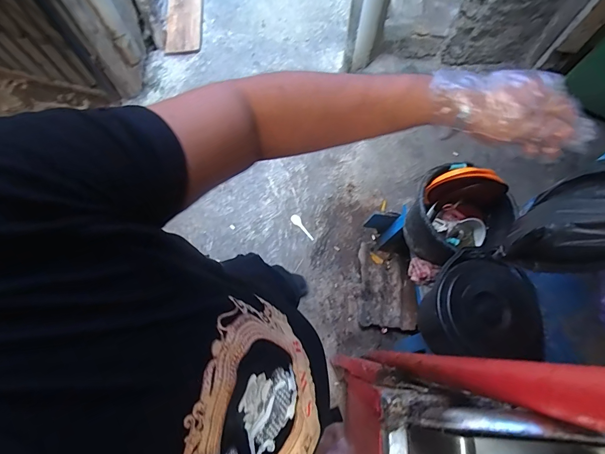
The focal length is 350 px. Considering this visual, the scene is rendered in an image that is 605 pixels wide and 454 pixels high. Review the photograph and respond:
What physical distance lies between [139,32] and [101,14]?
17.56 inches

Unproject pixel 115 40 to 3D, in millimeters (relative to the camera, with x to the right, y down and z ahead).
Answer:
(-758, -755, 1418)

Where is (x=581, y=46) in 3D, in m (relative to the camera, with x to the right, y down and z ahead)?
(1.100, -0.711, 1.380)

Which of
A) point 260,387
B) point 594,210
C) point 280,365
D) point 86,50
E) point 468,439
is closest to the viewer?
point 260,387

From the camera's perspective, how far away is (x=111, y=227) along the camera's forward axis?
212 millimetres

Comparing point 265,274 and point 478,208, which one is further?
point 478,208

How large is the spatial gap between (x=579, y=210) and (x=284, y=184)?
4.002 ft

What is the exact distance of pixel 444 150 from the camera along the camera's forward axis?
1648 mm

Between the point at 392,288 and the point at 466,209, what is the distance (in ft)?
1.454

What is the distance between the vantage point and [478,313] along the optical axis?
0.926 m

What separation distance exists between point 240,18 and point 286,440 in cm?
208.6

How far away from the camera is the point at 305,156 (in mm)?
1705

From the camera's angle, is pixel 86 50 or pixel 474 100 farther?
pixel 86 50

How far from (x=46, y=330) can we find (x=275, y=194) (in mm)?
1477

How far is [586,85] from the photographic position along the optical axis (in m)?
1.406

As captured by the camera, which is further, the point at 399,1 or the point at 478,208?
the point at 399,1

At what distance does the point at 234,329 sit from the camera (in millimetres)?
284

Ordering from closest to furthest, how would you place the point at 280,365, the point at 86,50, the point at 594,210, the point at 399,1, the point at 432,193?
1. the point at 280,365
2. the point at 594,210
3. the point at 432,193
4. the point at 86,50
5. the point at 399,1

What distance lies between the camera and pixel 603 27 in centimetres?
129.5

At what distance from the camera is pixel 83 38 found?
1318 mm

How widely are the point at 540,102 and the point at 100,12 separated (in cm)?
152.0

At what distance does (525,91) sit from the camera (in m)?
0.335

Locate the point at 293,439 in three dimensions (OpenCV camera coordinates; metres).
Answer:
(-0.009, 0.213, 0.352)
